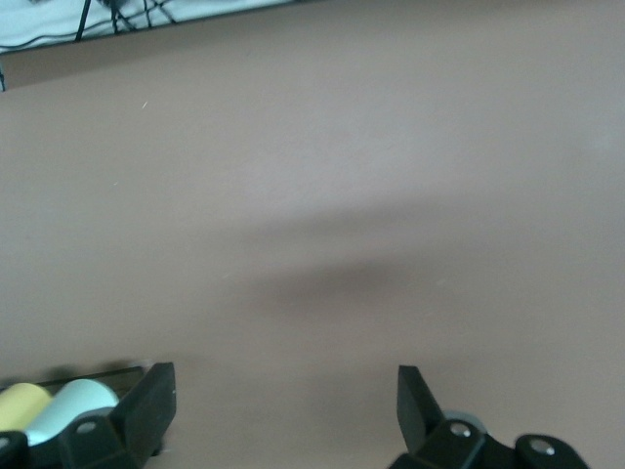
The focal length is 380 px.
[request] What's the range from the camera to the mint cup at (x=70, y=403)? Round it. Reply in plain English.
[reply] The mint cup at (x=70, y=403) is at a depth of 0.43 m.
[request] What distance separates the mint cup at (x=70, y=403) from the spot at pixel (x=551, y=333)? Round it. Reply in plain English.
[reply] A straight line from the mint cup at (x=70, y=403) to the spot at pixel (x=551, y=333) would be 0.60 m long.
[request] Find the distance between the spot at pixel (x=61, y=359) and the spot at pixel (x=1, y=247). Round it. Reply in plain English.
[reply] The actual distance between the spot at pixel (x=61, y=359) and the spot at pixel (x=1, y=247) is close to 0.18 m.
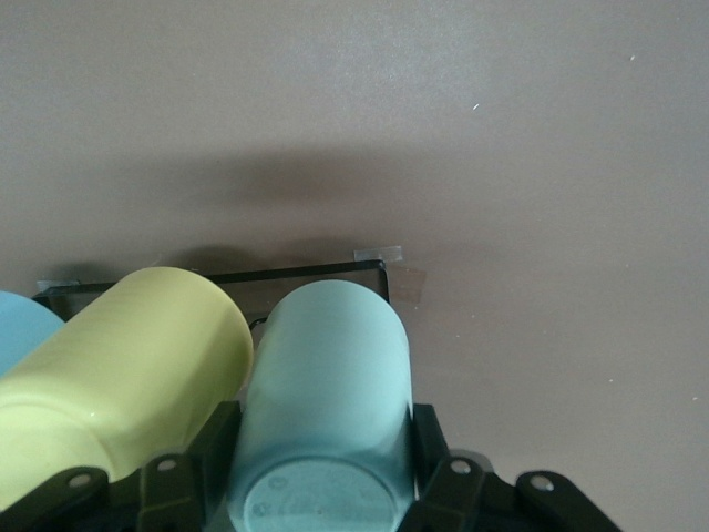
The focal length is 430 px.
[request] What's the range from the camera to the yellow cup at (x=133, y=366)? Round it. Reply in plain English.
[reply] The yellow cup at (x=133, y=366) is at a depth of 0.14 m.
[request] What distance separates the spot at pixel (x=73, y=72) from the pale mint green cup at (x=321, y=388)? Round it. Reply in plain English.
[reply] A straight line from the spot at pixel (x=73, y=72) to the pale mint green cup at (x=321, y=388) would be 0.23 m long.
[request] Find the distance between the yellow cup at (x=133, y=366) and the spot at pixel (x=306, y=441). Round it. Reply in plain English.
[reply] The actual distance between the yellow cup at (x=133, y=366) and the spot at pixel (x=306, y=441) is close to 0.06 m.
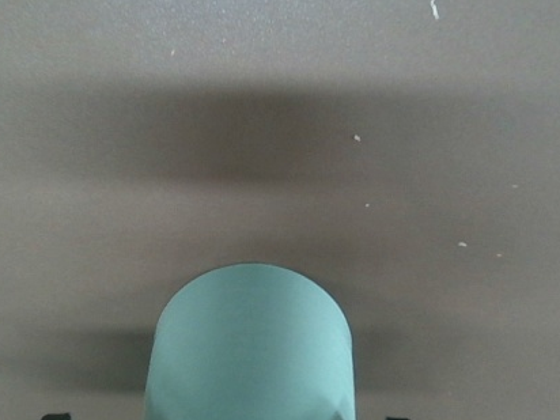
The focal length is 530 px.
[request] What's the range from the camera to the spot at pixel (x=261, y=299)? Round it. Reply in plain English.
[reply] The spot at pixel (x=261, y=299) is at a depth of 0.17 m.
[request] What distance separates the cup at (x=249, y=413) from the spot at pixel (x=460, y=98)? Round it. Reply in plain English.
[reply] A straight line from the cup at (x=249, y=413) to the spot at pixel (x=460, y=98) would be 0.12 m long.
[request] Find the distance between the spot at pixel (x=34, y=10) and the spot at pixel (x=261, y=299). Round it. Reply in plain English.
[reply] The actual distance between the spot at pixel (x=34, y=10) and the spot at pixel (x=261, y=299) is close to 0.12 m.
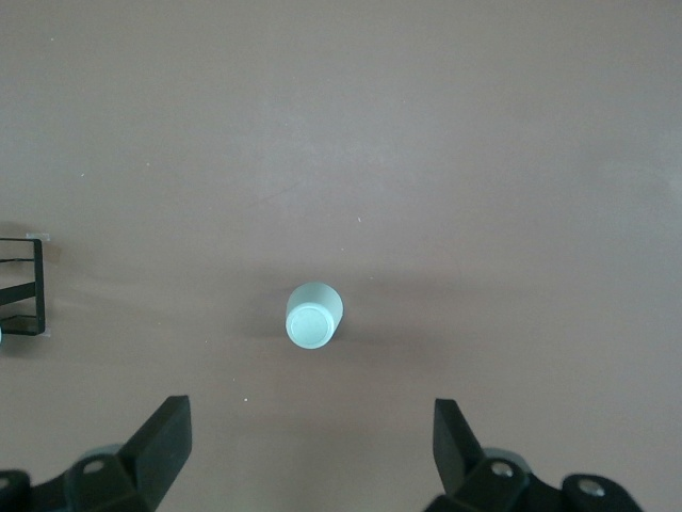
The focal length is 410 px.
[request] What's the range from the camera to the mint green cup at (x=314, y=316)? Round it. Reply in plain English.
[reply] The mint green cup at (x=314, y=316) is at a depth of 0.48 m.
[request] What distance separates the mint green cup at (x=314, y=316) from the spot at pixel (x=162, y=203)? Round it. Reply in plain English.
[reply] A straight line from the mint green cup at (x=314, y=316) to the spot at pixel (x=162, y=203) would be 0.26 m long.
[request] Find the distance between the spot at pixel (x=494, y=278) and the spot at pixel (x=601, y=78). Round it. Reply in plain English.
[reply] The actual distance between the spot at pixel (x=494, y=278) and the spot at pixel (x=601, y=78) is close to 0.29 m.
